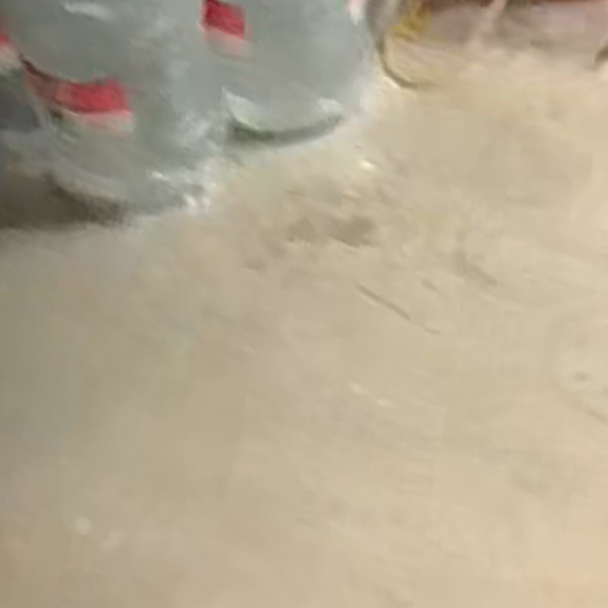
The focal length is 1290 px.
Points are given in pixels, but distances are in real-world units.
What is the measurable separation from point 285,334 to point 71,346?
0.262 m

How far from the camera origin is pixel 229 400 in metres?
1.535

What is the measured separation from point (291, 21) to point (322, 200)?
24.5cm

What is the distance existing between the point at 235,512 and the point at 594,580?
39.9 cm

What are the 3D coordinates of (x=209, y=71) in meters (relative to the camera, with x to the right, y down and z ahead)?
(-0.126, -0.308, 1.720)

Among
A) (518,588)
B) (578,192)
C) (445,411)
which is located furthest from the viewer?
(578,192)

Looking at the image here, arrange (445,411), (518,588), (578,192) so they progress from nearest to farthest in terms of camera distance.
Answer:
(518,588)
(445,411)
(578,192)

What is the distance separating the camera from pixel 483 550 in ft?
4.648

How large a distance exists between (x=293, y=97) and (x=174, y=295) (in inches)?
12.67

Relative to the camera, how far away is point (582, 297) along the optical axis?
1.604 meters

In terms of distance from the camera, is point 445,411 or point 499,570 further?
point 445,411

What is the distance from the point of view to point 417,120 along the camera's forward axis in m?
1.826

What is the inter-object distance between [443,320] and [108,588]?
528 millimetres

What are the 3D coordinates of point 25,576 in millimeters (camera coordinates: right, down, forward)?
(-298, 291, 1389)

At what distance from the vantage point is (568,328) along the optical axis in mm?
1588

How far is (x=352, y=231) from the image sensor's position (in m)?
1.715

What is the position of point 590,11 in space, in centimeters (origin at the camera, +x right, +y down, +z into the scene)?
(41.8, -42.7, 188.2)

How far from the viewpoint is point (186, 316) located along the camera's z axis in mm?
1626

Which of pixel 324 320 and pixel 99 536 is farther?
pixel 324 320

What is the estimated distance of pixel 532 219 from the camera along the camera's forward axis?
1.705m

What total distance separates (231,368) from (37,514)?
0.293 metres

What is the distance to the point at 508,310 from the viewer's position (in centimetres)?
160.8
